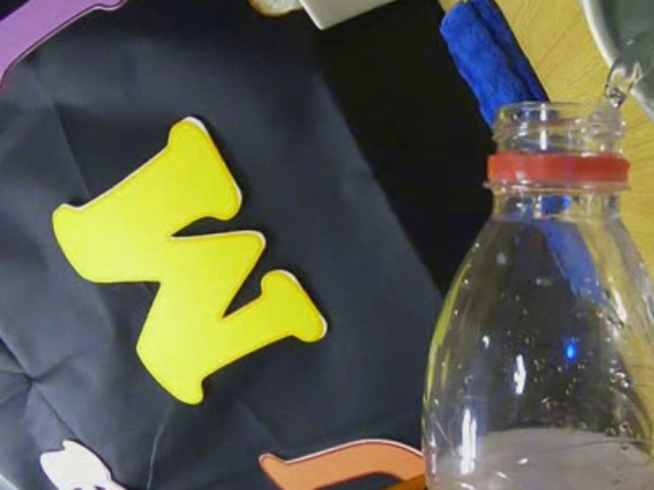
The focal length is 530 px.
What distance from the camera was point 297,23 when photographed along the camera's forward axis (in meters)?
0.627

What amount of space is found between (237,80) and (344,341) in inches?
15.85

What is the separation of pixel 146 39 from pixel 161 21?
0.111 ft

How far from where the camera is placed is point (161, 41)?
67.1 centimetres

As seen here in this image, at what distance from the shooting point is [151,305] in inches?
28.69

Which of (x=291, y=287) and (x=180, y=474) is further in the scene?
(x=180, y=474)

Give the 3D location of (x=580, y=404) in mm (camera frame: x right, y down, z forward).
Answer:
(45, 35, 84)

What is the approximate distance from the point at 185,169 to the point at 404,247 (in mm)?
319

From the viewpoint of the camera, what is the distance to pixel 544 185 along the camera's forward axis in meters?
0.092

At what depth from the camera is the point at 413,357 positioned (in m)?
0.639

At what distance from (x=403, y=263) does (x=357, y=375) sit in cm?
18.1

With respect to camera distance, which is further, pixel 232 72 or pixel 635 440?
pixel 232 72

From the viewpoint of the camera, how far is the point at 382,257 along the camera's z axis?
0.627 m

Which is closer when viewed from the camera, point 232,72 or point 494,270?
point 494,270

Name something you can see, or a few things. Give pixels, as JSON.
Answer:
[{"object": "clear water bottle", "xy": [547, 380]}]

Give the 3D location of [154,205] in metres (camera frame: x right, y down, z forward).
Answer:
(-0.247, -0.061, 0.702)

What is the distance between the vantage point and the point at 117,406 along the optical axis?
2.584 ft

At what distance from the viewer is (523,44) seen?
0.365 m
